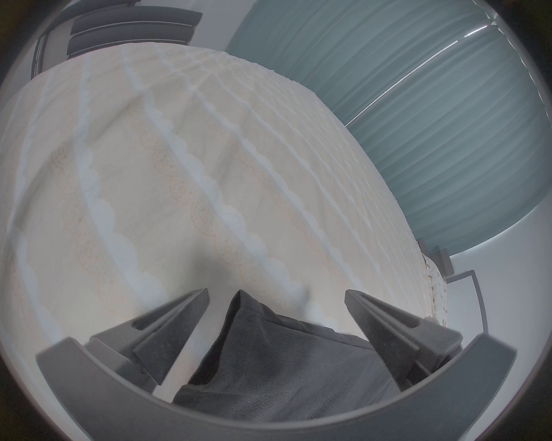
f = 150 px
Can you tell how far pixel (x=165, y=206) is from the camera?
0.089 m from the camera.
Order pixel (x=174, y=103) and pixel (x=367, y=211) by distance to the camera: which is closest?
Closer: pixel (x=174, y=103)
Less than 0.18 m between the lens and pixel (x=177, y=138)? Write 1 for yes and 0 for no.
1
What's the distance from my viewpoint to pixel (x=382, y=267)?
Estimated at 0.258 m.
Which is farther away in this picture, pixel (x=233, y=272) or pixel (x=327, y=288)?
Pixel (x=327, y=288) is further away.
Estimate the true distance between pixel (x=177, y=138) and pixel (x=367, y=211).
0.376 m or so.
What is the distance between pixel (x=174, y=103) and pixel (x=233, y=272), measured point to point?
0.198 m
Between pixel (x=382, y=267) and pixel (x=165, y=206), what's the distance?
About 0.356 m apart.
